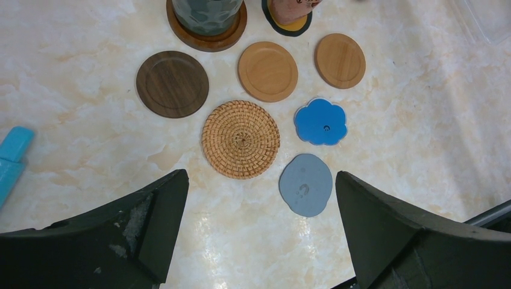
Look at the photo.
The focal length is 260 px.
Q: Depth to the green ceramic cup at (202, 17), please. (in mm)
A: About 305 millimetres
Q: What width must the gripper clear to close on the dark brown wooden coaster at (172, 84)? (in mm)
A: About 90 millimetres
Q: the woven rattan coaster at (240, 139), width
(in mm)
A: About 106 millimetres
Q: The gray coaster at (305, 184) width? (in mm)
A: About 82 millimetres
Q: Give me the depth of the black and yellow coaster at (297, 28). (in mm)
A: About 400 millimetres
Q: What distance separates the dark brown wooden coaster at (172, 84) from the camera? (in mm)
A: About 337 millimetres
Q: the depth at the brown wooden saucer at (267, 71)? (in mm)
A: About 374 millimetres
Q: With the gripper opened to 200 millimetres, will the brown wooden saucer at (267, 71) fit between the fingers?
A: Yes
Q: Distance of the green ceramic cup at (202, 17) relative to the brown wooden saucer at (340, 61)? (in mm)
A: About 222 millimetres
